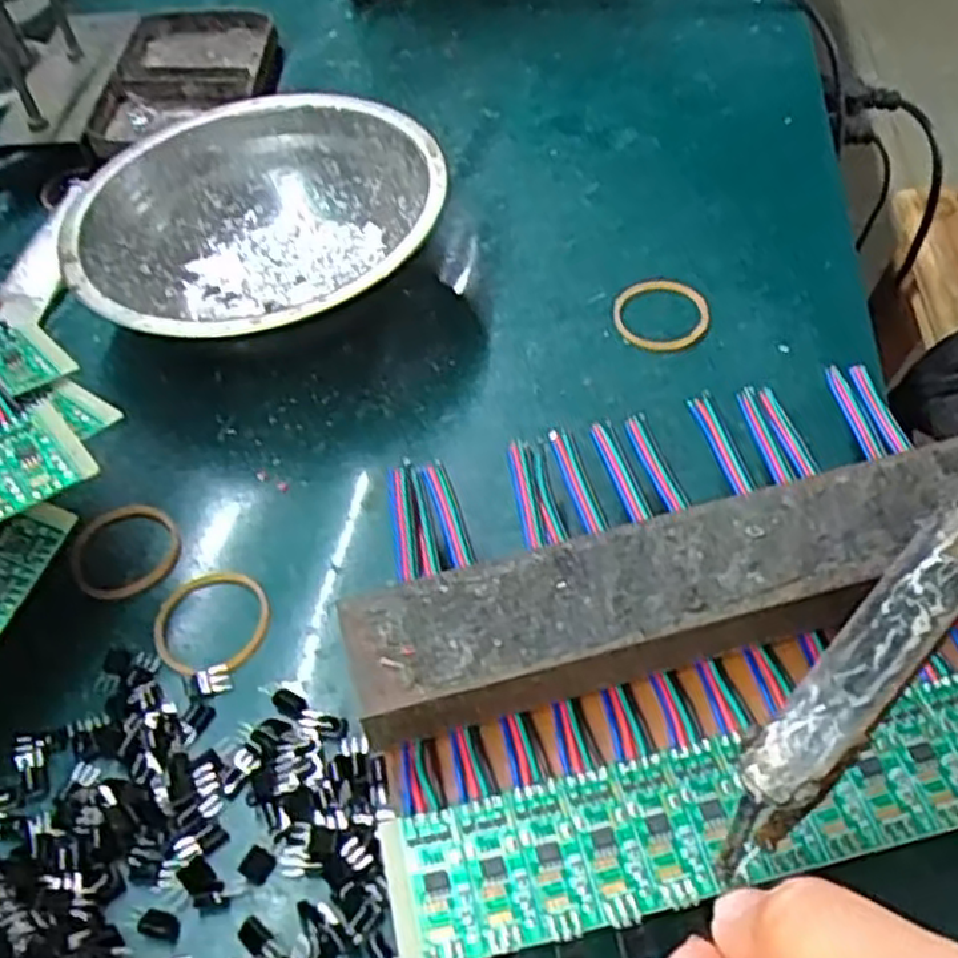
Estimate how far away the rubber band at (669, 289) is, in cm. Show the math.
Endpoints: (612, 316), (711, 316)
Real size ≈ 3.3 cm
Size in the image = 711 − 612 = 99 px
Focal length ≈ 1000 px
Depth = focal length × real size / size in the image = 1000 × 3.3 / 99 = 33.3 cm
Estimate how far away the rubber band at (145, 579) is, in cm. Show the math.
Endpoints: (70, 552), (181, 552)
Real size ≈ 3.2 cm
Size in the image = 181 − 70 = 111 px
Depth = focal length × real size / size in the image = 1000 × 3.2 / 111 = 28.8 cm
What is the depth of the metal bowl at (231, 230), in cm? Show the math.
Endpoints: (63, 281), (444, 155)
Real size ≈ 14.0 cm
Size in the image = √((444 − 63)² + (281 − 155)²) = 401 px
Depth = focal length × real size / size in the image = 1000 × 14.0 / 401 = 34.9 cm
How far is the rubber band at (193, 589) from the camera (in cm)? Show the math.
Endpoints: (153, 624), (270, 624)
Real size ≈ 3.2 cm
Size in the image = 270 − 153 = 117 px
Depth = focal length × real size / size in the image = 1000 × 3.2 / 117 = 27.4 cm
